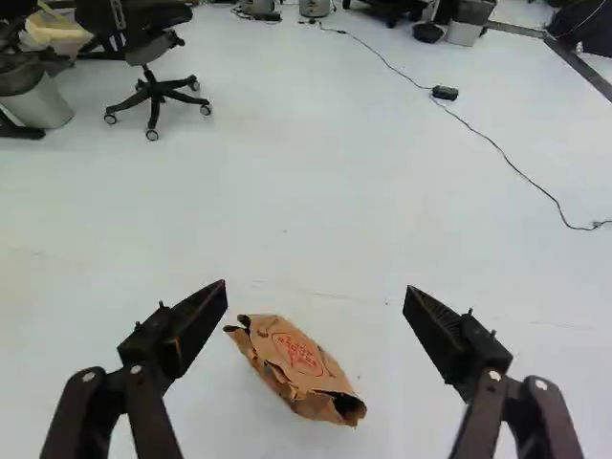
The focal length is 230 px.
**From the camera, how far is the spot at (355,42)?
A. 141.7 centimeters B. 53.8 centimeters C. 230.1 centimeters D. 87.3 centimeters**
C. 230.1 centimeters

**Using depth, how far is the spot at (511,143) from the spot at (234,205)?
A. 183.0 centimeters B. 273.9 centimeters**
A. 183.0 centimeters

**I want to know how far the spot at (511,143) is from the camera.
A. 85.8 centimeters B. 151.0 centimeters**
B. 151.0 centimeters

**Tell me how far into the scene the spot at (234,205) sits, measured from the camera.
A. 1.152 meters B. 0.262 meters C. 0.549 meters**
A. 1.152 meters

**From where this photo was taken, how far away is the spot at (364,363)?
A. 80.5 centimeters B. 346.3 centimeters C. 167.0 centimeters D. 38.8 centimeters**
A. 80.5 centimeters

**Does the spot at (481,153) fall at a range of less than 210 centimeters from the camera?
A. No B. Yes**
B. Yes

